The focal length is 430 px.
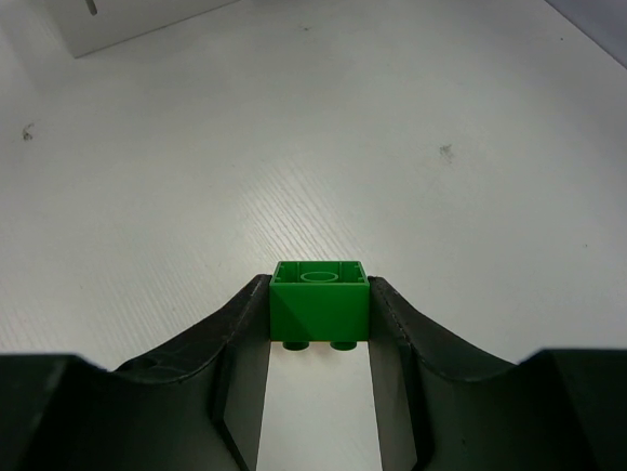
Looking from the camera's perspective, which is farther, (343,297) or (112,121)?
(112,121)

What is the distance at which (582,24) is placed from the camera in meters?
0.491

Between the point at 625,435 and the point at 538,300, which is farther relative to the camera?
the point at 538,300

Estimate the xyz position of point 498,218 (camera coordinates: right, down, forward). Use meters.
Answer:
(0.157, -0.015, 0.357)

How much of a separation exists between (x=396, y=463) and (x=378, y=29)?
17.39 inches

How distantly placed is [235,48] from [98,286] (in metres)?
0.255

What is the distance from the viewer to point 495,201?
0.363 meters

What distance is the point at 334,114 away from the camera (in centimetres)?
38.7

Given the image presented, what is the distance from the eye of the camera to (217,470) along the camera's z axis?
0.251 feet

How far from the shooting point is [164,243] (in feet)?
1.050

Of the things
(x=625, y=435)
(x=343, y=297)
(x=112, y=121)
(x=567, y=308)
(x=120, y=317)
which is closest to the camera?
(x=625, y=435)

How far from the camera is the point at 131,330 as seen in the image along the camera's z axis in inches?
11.47

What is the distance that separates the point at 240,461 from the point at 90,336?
236 millimetres

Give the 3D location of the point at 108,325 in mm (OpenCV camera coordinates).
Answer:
(-140, 61, 291)

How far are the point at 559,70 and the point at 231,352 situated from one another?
491 mm

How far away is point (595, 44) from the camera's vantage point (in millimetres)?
463

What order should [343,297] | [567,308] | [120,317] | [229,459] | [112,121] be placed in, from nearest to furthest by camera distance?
[229,459]
[343,297]
[120,317]
[567,308]
[112,121]

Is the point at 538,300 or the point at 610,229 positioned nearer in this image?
the point at 538,300

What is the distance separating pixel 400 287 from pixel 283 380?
4.30 inches

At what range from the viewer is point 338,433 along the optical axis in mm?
276

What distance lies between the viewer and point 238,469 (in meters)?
0.093

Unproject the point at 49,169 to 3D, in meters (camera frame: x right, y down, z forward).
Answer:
(-0.210, -0.052, 0.336)

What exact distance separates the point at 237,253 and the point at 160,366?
0.821 ft
